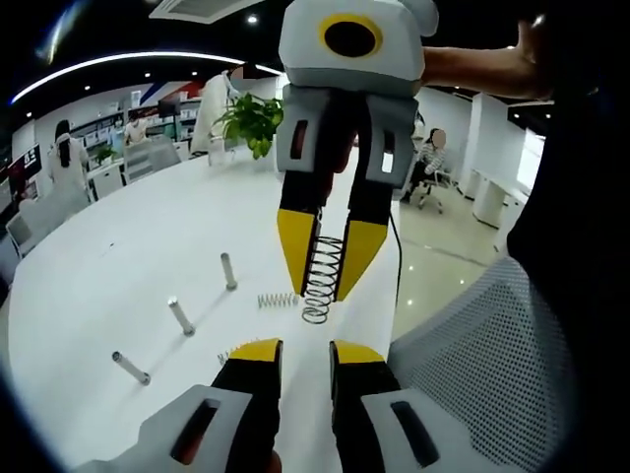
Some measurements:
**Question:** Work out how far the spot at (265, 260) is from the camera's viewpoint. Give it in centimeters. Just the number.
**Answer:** 33.8

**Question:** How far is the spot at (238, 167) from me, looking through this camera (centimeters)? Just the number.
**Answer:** 86.8

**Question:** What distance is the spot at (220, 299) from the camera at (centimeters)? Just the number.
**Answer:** 26.3

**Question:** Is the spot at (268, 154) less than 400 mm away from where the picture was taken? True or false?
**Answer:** false

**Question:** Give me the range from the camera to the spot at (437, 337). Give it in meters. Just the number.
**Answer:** 0.168

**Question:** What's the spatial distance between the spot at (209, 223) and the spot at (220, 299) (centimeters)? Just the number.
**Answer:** 23.3

